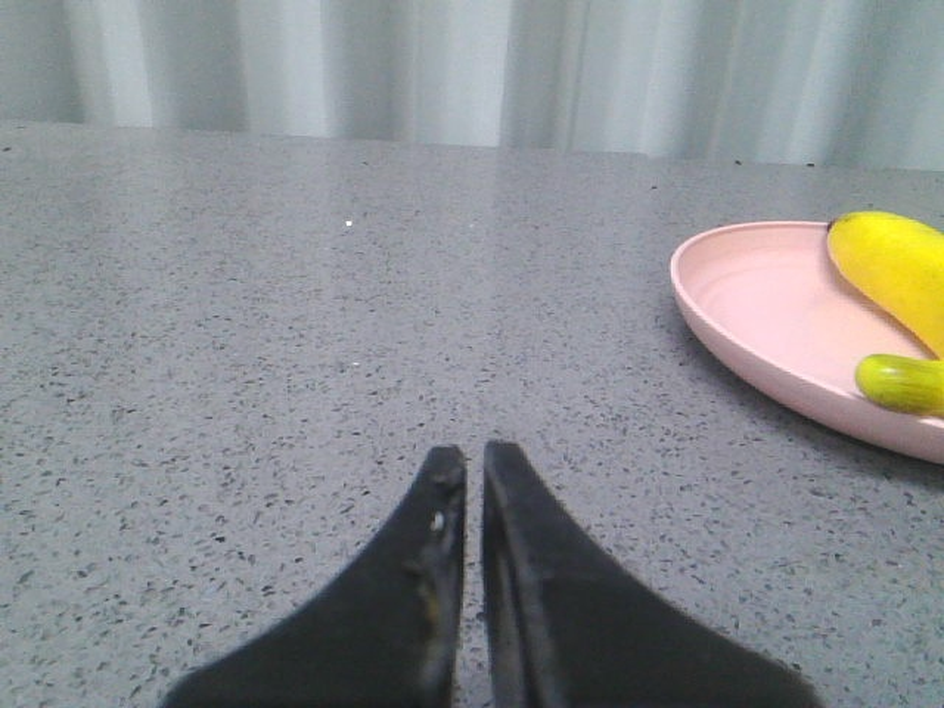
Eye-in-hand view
[INFO] the pink plate @ <754, 317> side-to-side offset: Right: 133 mm.
[INFO] TCP to the pink plate @ <754, 317> along tool axis: 218 mm.
